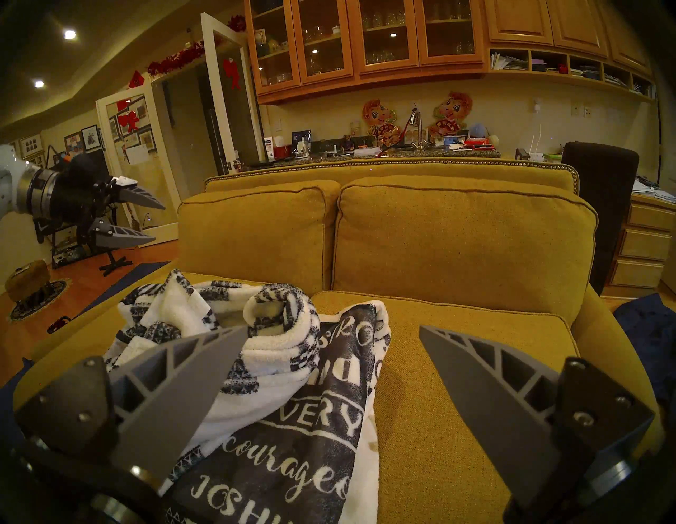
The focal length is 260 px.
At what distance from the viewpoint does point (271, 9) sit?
5.381 ft

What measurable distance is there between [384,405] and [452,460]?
112 mm

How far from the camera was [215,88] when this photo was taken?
1.675 metres

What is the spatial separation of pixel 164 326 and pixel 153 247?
3649 mm

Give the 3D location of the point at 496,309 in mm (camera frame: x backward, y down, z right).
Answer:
(-521, 108, 350)

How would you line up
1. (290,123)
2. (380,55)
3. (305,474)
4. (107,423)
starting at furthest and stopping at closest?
(290,123) > (380,55) > (305,474) > (107,423)

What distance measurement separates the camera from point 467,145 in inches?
55.65

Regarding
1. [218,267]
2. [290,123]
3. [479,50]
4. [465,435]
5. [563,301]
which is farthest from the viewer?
[290,123]

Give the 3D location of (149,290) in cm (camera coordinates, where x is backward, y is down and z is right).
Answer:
(-36.2, 4.7, -27.9)

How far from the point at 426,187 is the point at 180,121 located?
3.803 meters

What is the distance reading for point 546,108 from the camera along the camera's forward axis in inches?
58.29

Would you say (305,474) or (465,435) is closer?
(305,474)

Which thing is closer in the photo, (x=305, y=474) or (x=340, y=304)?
(x=305, y=474)

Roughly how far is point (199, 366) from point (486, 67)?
2.018m

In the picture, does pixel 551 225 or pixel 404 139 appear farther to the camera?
pixel 404 139

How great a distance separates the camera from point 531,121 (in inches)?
61.72

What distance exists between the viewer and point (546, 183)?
2.087 ft

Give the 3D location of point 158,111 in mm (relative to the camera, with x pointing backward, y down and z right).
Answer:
(-2815, -1851, -2182)

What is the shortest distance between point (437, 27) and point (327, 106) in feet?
3.421

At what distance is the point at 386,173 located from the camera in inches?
31.81

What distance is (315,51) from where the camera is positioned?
1.706 meters

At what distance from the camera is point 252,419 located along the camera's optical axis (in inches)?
10.19

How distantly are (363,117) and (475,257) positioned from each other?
74.95 inches
